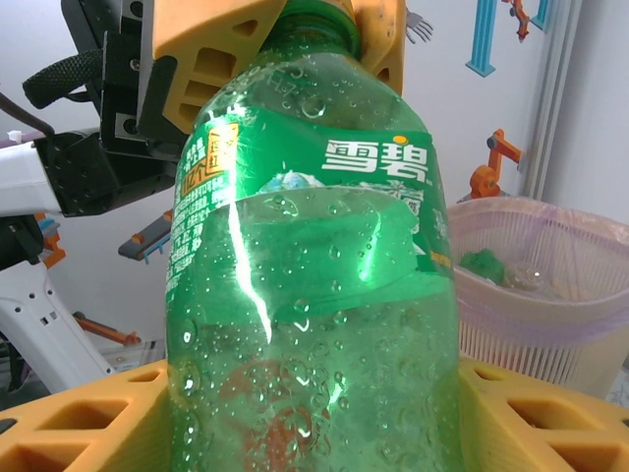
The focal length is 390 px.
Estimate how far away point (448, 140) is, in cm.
74.3
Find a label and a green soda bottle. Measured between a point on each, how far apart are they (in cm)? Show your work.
Label: at (252, 151), depth ~ 7.0 cm
Green soda bottle: at (313, 320), depth ~ 6.0 cm
Gap in the image plane ~ 3.0 cm
Depth gap = 7.0 - 6.0 = 1.0 cm
Total distance = sqrt(gap in the image plane**2 + depth gap**2) = sqrt(3.0**2 + 1.0**2) = 3.2 cm
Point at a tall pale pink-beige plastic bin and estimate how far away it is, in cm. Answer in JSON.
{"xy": [566, 339], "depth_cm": 35.2}
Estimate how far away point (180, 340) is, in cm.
6.8
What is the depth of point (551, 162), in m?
0.793
